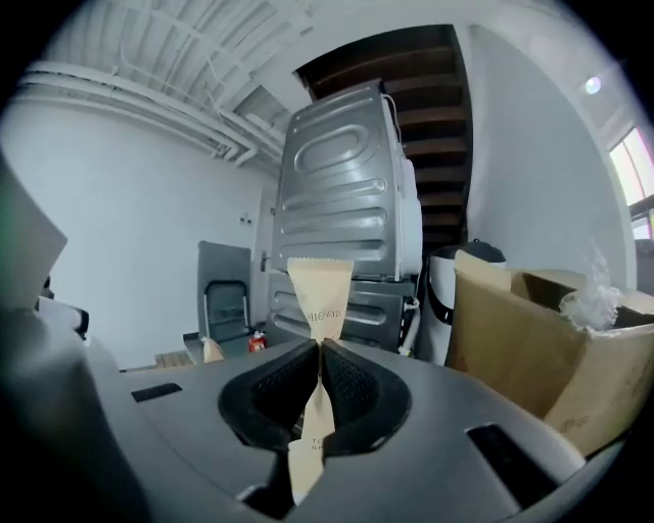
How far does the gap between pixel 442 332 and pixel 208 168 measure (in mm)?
2714

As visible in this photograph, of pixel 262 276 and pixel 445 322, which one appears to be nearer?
pixel 445 322

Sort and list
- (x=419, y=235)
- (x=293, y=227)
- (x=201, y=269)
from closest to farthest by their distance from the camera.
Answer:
(x=419, y=235) < (x=293, y=227) < (x=201, y=269)

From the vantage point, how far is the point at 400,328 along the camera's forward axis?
1.177 feet

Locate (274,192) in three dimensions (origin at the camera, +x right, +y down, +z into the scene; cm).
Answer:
(-82.6, -109.6, 228.2)

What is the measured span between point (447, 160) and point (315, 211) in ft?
4.944

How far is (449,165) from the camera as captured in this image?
1.127 m

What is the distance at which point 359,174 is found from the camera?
1.451 feet

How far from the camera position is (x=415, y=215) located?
1.316 ft

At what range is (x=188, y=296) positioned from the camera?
1.347 m

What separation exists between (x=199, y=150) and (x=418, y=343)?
2.908 m

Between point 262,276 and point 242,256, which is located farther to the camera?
point 262,276

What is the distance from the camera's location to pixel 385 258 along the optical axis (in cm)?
39.2

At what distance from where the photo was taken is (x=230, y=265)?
1.590 meters

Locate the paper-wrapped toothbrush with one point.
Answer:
(320, 292)

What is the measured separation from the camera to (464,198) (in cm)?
120.4

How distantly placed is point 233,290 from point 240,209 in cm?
105.9

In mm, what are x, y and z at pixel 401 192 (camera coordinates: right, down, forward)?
(227, -209, 421)
